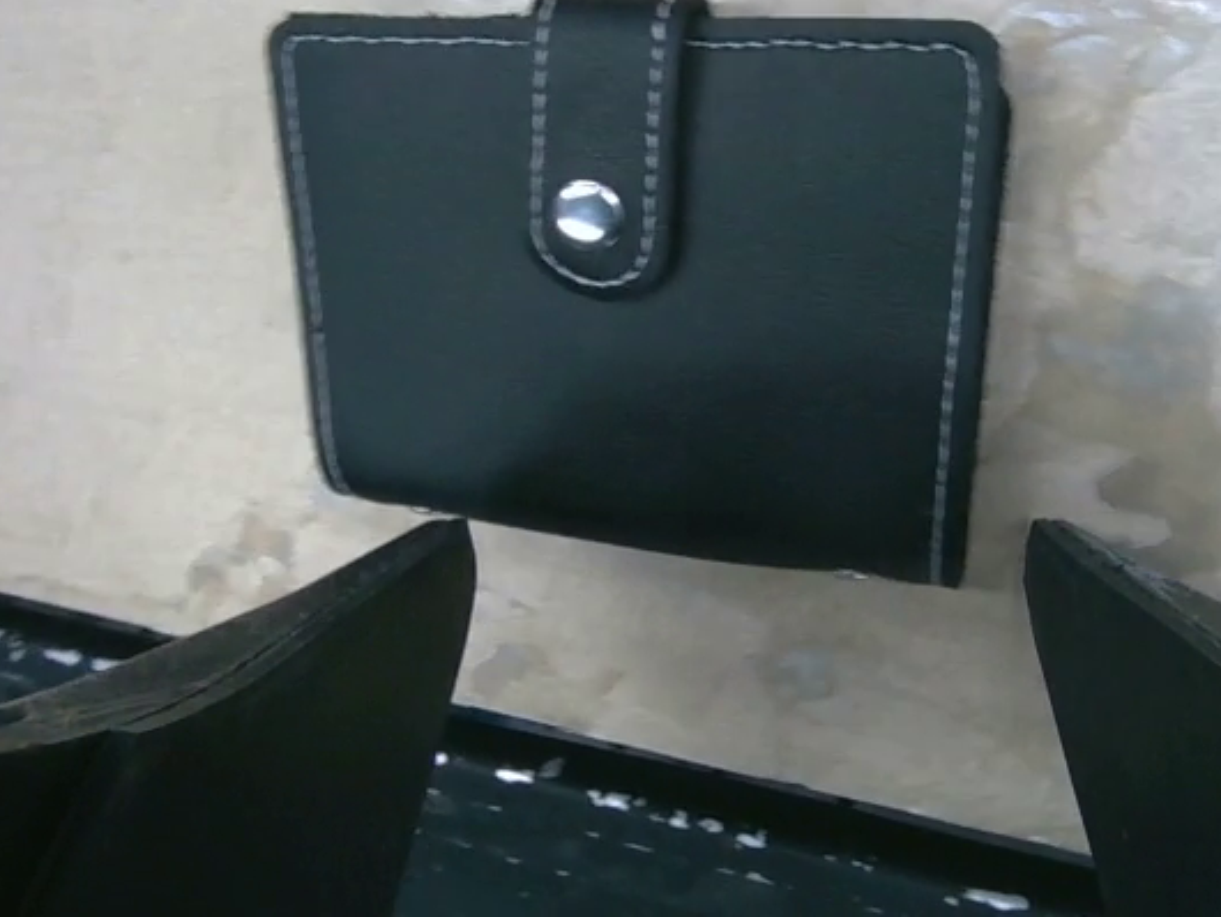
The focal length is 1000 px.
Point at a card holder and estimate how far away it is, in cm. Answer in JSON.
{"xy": [641, 342], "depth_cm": 14.0}
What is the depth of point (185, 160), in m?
0.17
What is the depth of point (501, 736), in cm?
19.0
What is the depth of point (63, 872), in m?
0.06
